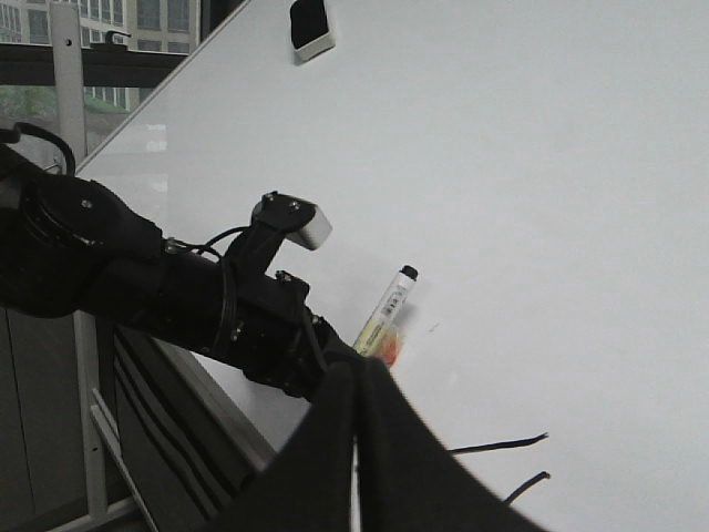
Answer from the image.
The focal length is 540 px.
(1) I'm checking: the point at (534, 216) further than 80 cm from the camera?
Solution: No
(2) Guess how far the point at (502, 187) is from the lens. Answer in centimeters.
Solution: Looks like 46.7 cm.
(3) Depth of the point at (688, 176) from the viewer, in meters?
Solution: Around 0.391 m.
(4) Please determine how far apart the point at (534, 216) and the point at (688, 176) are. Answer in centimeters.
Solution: Around 10.8 cm, point to point.
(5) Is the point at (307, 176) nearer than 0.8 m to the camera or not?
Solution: Yes
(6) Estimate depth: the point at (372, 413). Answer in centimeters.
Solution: Looks like 8.9 cm.
